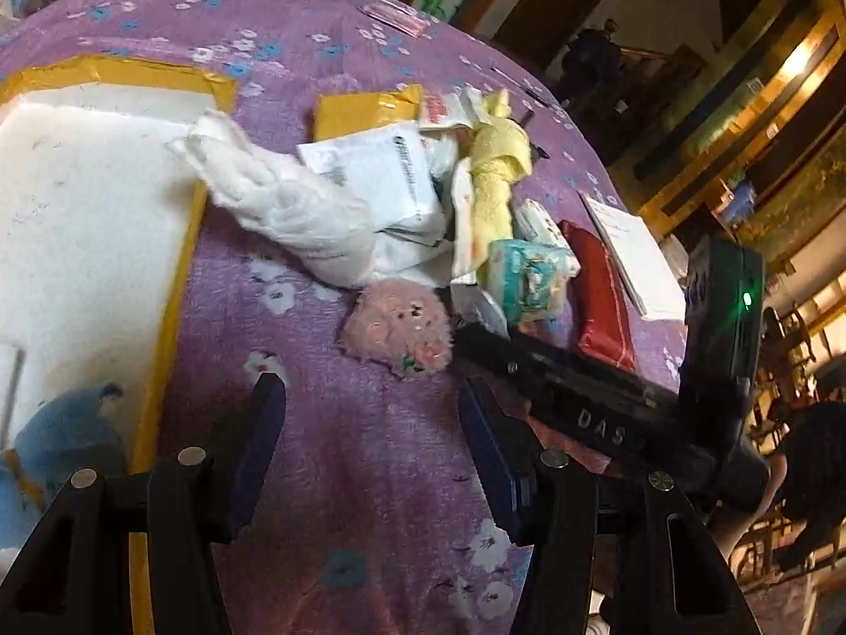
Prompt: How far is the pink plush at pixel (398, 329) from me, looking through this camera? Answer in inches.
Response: Around 7.1 in

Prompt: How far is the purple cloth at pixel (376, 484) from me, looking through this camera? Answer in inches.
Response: Around 6.2 in

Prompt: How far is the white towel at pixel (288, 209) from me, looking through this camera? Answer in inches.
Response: Around 6.4 in

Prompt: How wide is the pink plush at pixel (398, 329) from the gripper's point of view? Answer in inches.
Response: Around 2.1 in

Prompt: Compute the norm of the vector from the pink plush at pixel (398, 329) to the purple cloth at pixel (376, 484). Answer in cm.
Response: Around 7.3 cm

